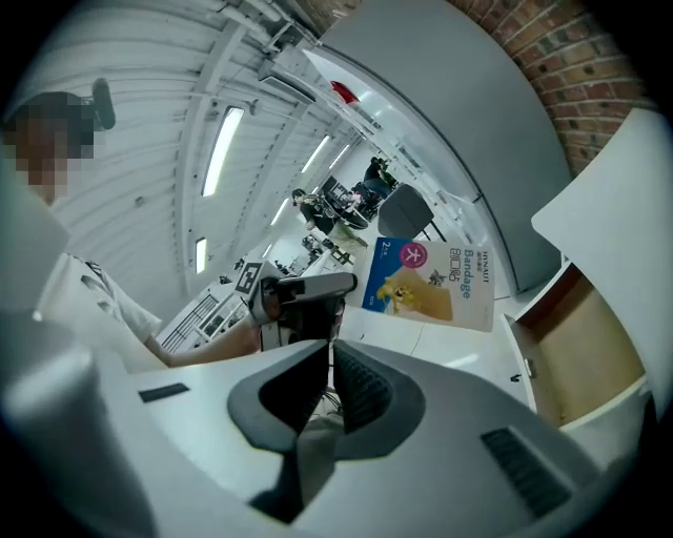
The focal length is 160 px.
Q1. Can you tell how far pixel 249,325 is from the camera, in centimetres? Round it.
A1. 22 cm.

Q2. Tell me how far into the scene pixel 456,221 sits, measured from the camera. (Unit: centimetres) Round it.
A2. 98 cm.

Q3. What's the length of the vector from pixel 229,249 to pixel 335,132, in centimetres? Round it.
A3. 450 cm.

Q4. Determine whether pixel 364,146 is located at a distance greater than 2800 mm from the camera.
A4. Yes.

